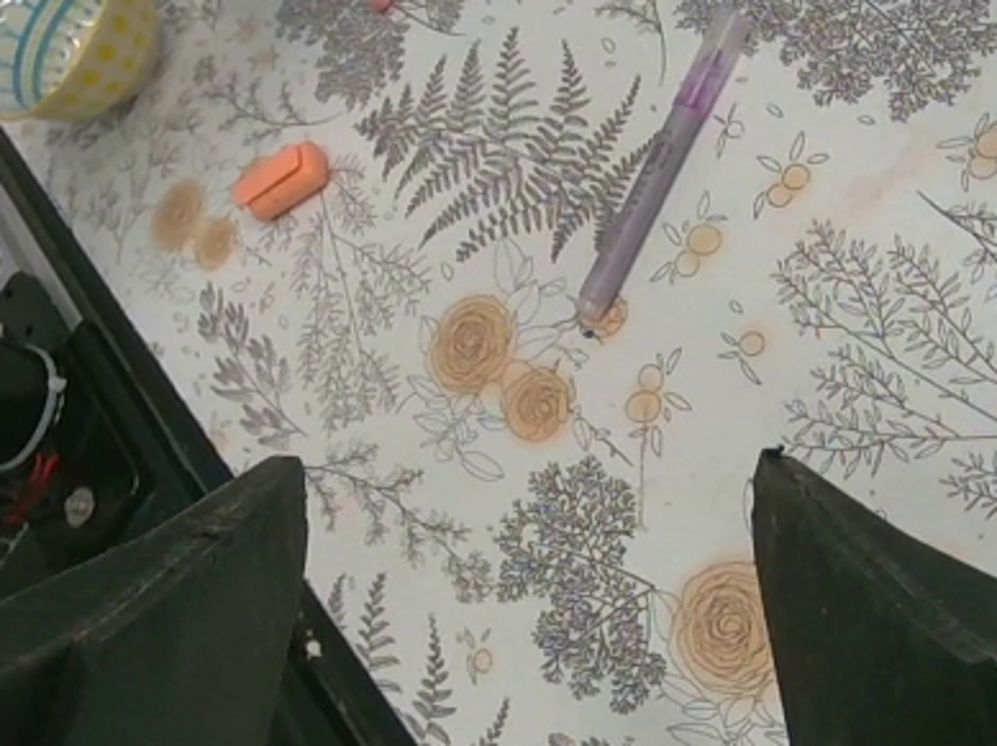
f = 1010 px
Operator: Is the pixel column number of the orange pen cap at pixel (285, 178) lower than that of the image's centre column?
Robot: yes
Operator: To centre the orange pen cap at pixel (285, 178), which direction would be productive to pan, left or right?
Robot: left
